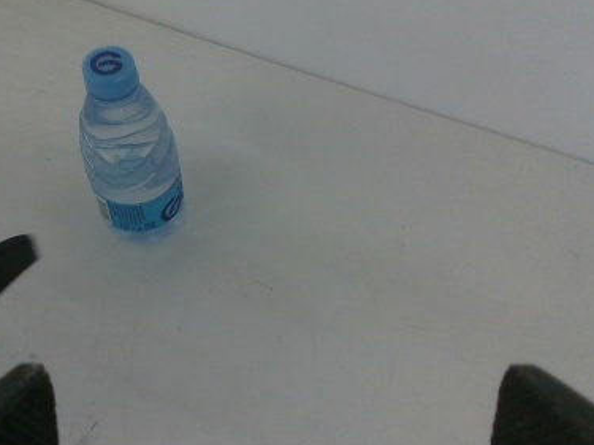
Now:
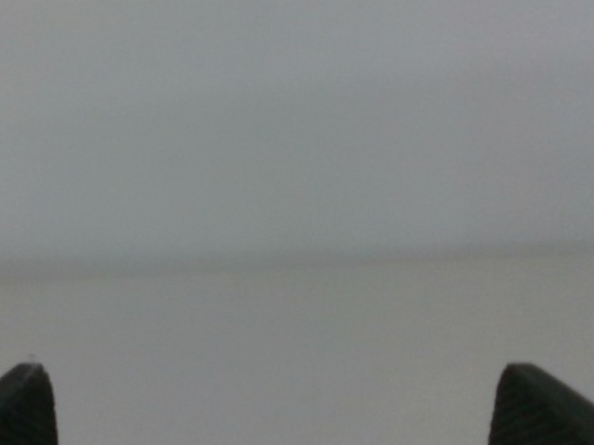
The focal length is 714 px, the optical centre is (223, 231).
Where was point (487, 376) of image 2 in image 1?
[550, 306]
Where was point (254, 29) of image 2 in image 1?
out of view
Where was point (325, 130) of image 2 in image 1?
[496, 7]
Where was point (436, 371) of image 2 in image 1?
[503, 285]
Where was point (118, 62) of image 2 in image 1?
out of view
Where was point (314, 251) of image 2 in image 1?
[415, 124]
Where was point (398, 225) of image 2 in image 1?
[512, 129]
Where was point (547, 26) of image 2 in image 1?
out of view
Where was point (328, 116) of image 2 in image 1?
out of view
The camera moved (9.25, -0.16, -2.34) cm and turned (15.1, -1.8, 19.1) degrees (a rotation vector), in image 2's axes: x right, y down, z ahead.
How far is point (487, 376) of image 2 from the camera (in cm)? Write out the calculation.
In image 1: (550, 306)
Lens distortion: small
With the camera's turn undone = (550, 306) rotated by (-15.1, 1.8, -19.1) degrees = (632, 379)
Parallax in x = 632 - 487 = 145 px
Pixels from centre = 632 - 223 = 409 px
Depth = (focal length * move right - pixels from centre * move ahead) / parallax = (714 * 9.25 - 409 * (-2.34)) / 145 = (6604.5 - (-957.06)) / 145 = 7561.56 / 145 = 52.1 cm
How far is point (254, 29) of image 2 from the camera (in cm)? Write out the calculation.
In image 1: out of view, so can't triangulate
Estimated depth: about 52.1 cm
